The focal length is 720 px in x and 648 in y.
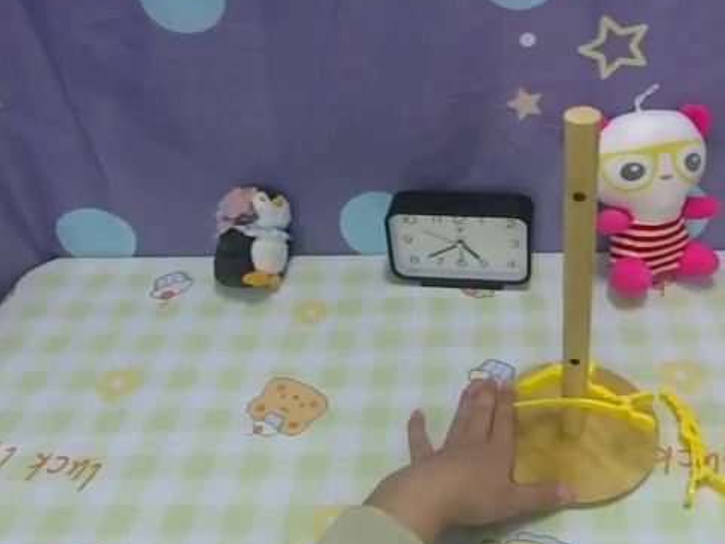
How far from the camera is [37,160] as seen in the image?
0.796m

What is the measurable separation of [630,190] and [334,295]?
321mm

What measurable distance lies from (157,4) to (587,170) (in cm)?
46.1

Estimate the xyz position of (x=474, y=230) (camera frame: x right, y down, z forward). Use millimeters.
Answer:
(111, -45, 706)

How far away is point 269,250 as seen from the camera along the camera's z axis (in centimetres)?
75.3

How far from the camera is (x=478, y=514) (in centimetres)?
50.4

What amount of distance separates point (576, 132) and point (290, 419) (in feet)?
1.320

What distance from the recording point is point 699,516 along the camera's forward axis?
0.527m

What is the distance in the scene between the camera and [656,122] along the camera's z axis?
0.627 m

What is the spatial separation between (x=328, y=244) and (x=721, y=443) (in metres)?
0.450

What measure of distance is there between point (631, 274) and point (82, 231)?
588 mm

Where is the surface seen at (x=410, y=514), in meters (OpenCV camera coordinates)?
(0.031, 0.162, 0.462)

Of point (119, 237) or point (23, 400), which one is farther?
point (119, 237)

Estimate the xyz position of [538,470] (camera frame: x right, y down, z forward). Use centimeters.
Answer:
(13.6, 16.8, 56.5)

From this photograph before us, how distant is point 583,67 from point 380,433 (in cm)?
41.1

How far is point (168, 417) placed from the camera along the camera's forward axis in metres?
0.682

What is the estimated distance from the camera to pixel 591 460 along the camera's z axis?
56.7cm

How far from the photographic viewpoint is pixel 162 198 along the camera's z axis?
807mm

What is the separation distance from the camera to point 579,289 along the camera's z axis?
45.3 centimetres
